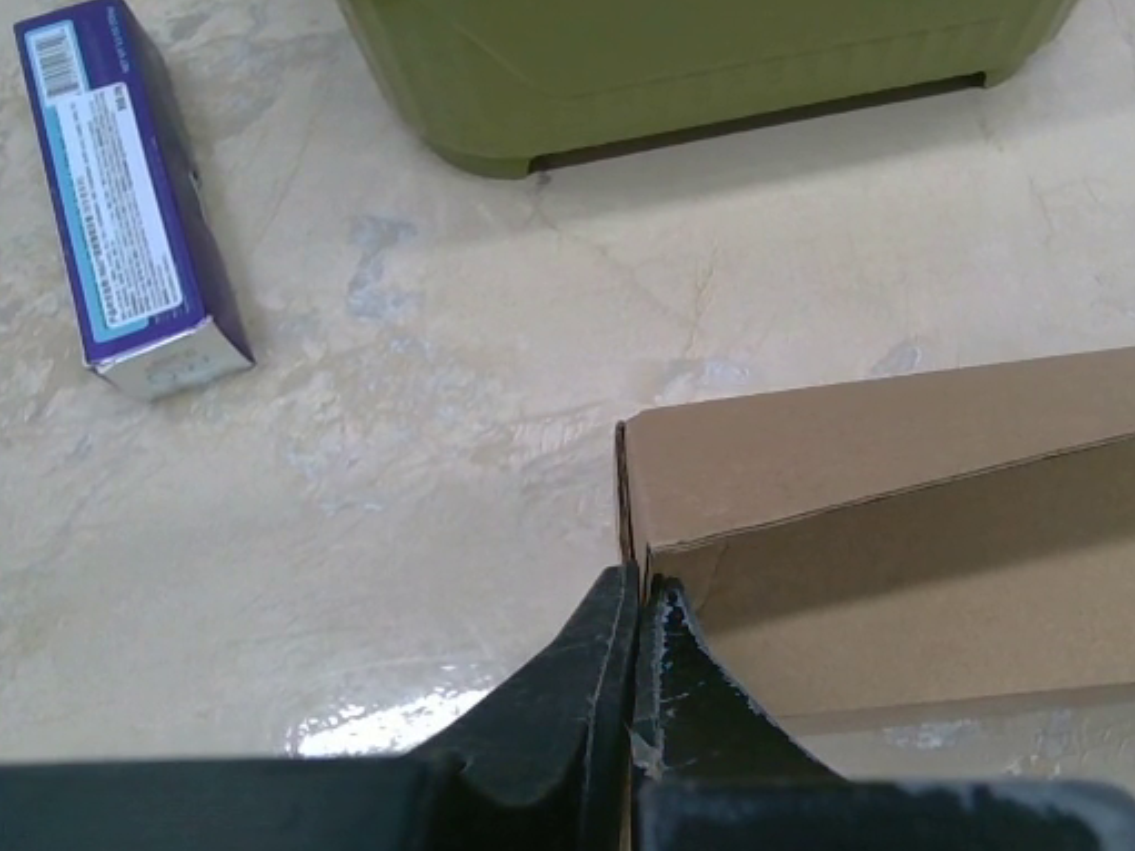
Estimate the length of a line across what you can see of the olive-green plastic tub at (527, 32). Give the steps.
Physical size ~ 30.7 cm
Edges: (360, 43), (1042, 43)
Size in the image = 1042 - 360 = 682 px
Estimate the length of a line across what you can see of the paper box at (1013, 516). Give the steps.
Physical size ~ 6.6 cm
Edges: (997, 367), (1035, 703)
Size in the image = sqrt((1035 - 997)**2 + (703 - 367)**2) = 338 px
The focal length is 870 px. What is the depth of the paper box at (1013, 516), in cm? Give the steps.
Distance = focal length * physical size / size in the image = 870 * 6.6 / 338 = 17.0 cm
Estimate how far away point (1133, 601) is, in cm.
16.7
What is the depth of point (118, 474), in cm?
35.4
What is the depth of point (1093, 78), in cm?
44.7
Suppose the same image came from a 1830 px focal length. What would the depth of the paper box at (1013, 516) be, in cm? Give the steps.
Distance = focal length * physical size / size in the image = 1830 * 6.6 / 338 = 35.7 cm
